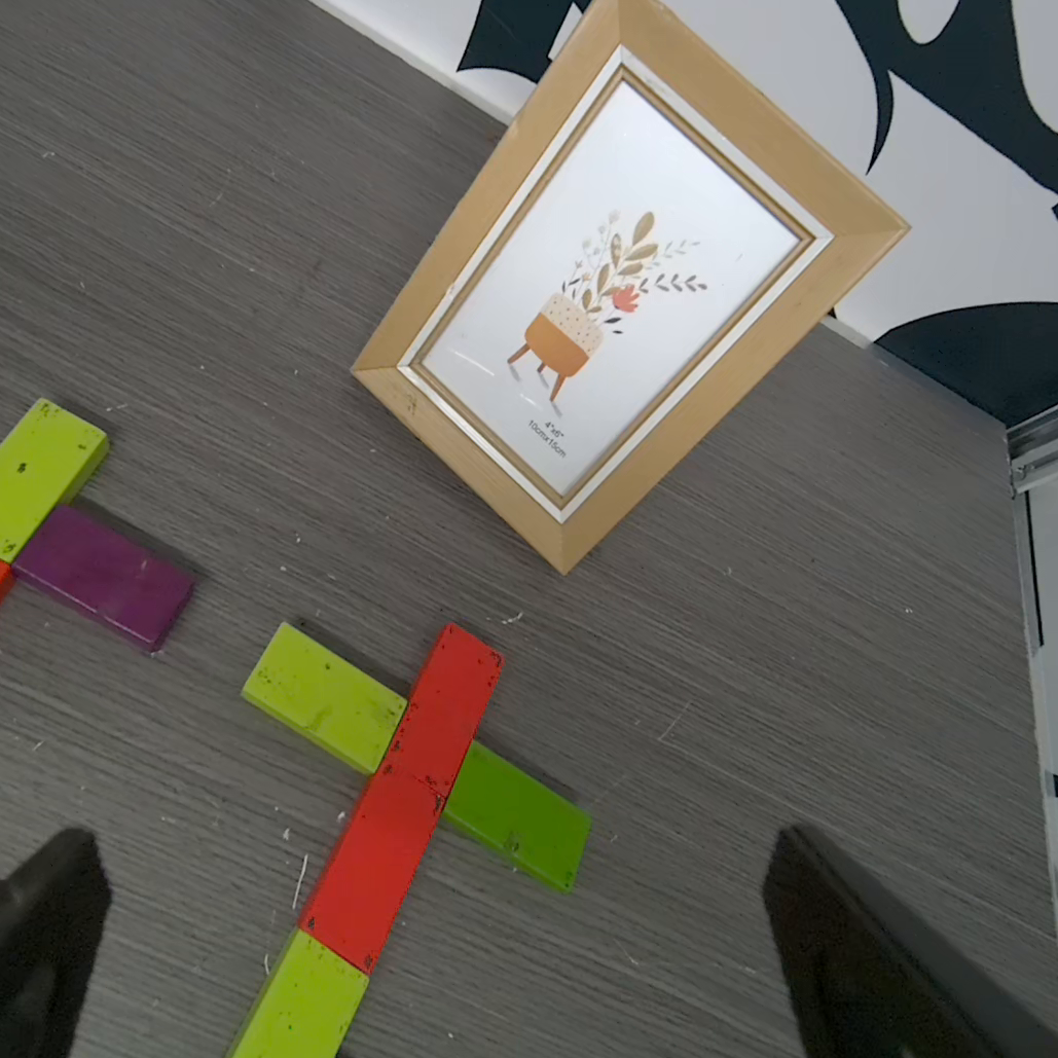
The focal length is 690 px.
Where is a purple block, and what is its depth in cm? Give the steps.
Position in the image: (77, 560)
Edge pixels: (33, 536), (176, 617)
Size in the image = √((176 − 33)² + (617 − 536)²) = 164 px
True size ≈ 6.0 cm
Distance = focal length × true size / size in the image = 690 × 6.0 / 164 = 25.2 cm
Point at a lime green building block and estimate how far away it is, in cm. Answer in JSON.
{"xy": [303, 1011], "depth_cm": 22.8}
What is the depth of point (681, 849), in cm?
30.7
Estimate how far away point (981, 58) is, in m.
0.39
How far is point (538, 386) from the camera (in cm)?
31.8
